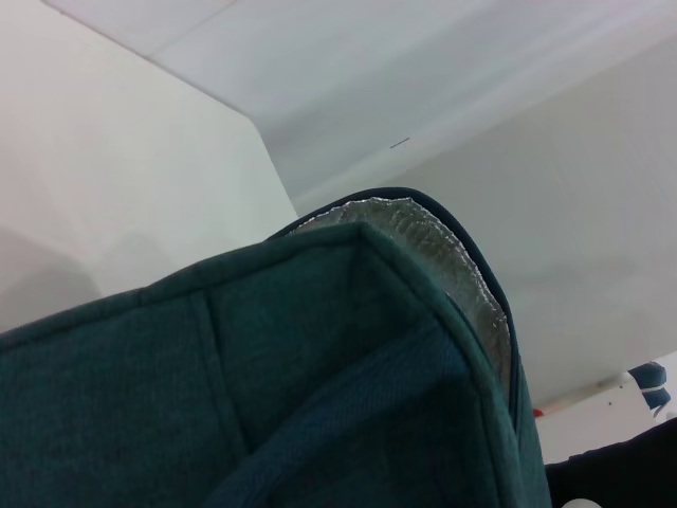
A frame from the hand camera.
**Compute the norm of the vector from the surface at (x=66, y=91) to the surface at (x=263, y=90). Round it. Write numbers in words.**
thirty-three centimetres

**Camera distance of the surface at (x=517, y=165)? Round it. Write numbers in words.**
one hundred thirty-one centimetres

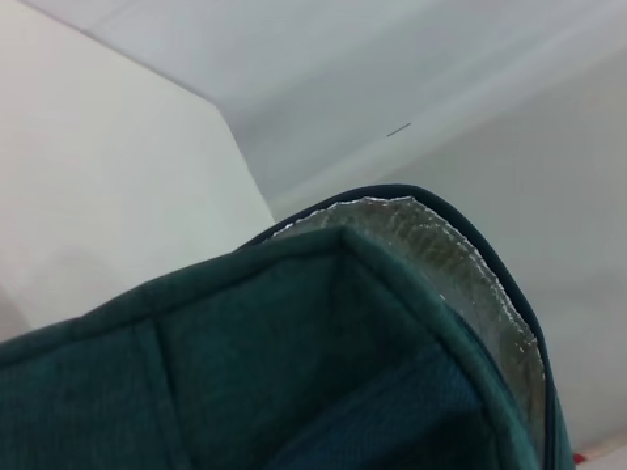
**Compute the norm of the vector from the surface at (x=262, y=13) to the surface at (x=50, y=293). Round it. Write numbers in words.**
thirty-five centimetres

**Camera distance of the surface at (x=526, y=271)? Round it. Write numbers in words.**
one hundred thirty-five centimetres

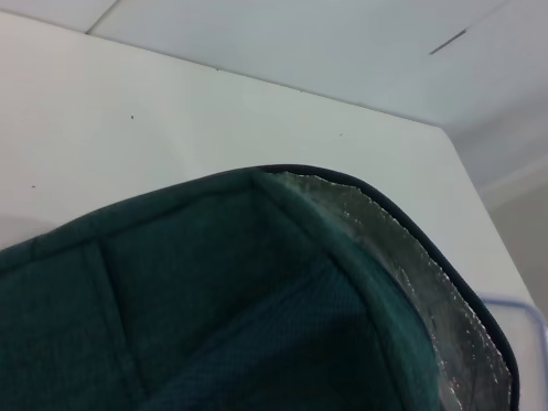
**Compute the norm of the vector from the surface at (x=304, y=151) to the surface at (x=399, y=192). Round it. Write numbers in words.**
seventeen centimetres

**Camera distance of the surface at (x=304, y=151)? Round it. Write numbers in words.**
sixty-four centimetres

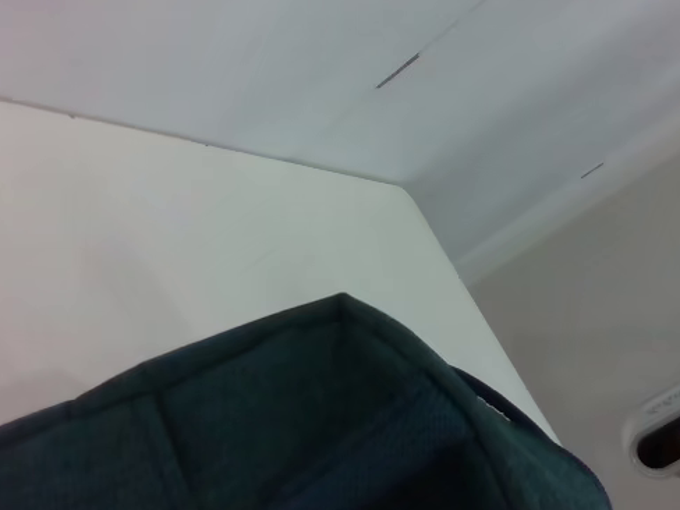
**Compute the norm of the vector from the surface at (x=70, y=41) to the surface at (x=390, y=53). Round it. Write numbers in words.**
twenty-six centimetres

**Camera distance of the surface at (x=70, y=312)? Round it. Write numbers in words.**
forty-two centimetres

